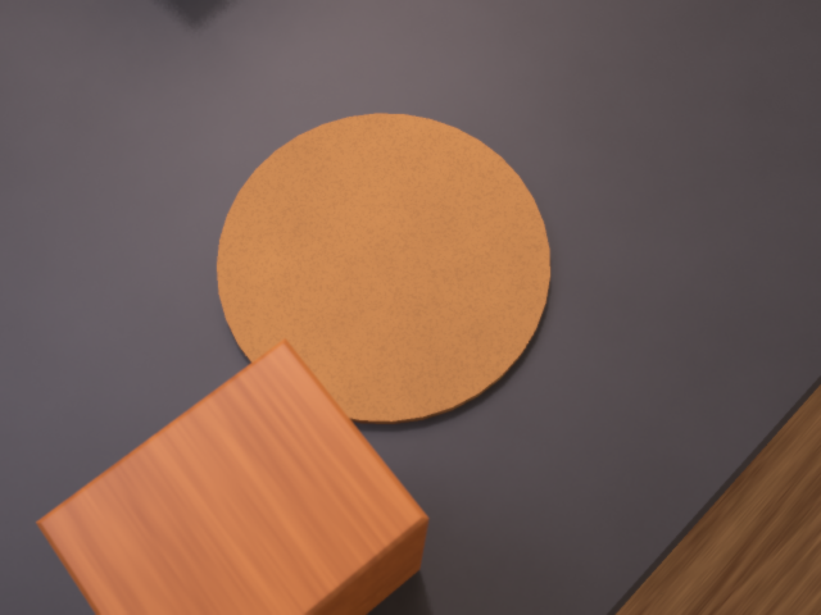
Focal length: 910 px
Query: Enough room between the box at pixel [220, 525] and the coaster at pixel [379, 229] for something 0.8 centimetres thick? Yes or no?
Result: yes
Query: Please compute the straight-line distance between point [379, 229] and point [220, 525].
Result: approx. 15.5 centimetres
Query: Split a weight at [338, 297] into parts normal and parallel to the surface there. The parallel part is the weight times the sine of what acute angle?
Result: approx. 0 deg
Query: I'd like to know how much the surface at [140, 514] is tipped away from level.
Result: approx. 0 deg
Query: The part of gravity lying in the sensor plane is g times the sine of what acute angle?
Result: approx. 20 deg
